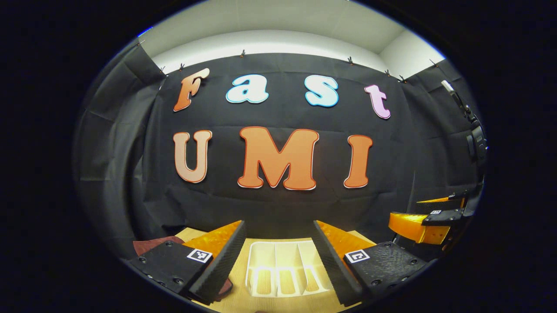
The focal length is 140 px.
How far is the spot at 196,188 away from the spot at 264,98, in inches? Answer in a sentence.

The segment joining the spot at 196,188 and the spot at 264,98 has a length of 26.0 inches.

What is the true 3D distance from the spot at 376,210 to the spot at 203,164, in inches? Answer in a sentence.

The real-world distance between the spot at 376,210 and the spot at 203,164 is approximately 42.8 inches.

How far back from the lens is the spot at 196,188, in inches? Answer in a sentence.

In this image, the depth of the spot at 196,188 is roughly 25.9 inches.

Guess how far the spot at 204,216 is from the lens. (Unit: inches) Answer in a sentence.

From where the picture was taken, the spot at 204,216 is about 26.2 inches away.

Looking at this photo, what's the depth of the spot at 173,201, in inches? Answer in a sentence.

Seen from the camera, the spot at 173,201 lies at a depth of 26.7 inches.

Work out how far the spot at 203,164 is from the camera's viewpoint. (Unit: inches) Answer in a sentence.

The range from the camera to the spot at 203,164 is 25.5 inches.

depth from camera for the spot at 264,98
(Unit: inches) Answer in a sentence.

In this image, the depth of the spot at 264,98 is roughly 25.9 inches.

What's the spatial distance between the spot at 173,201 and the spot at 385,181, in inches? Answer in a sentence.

distance from the spot at 173,201 to the spot at 385,181 is roughly 53.4 inches

